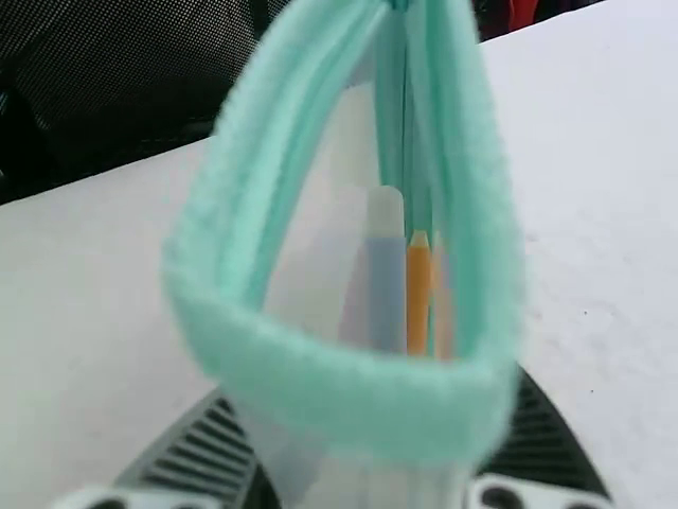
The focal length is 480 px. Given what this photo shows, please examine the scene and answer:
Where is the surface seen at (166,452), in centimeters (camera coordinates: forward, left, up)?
(6.6, 2.4, -2.8)

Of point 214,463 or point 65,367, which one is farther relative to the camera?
point 65,367

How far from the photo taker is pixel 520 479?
0.205 feet

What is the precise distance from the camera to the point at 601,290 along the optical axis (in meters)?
0.270

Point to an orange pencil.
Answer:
(417, 292)

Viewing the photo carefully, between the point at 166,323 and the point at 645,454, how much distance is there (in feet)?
0.869

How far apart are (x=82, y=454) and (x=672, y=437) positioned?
0.957 feet

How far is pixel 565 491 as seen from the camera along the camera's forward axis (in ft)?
0.199

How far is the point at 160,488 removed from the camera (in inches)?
2.39

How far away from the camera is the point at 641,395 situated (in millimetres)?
231

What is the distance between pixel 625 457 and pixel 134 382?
257mm

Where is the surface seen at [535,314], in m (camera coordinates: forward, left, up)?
(0.264, -0.108, -0.035)

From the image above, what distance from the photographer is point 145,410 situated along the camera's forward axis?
0.874 feet

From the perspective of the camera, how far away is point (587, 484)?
0.062 m

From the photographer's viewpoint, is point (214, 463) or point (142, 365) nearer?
point (214, 463)

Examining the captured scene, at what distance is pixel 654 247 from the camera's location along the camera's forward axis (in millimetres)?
281

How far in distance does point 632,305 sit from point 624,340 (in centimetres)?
2.3

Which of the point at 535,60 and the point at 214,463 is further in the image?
the point at 535,60
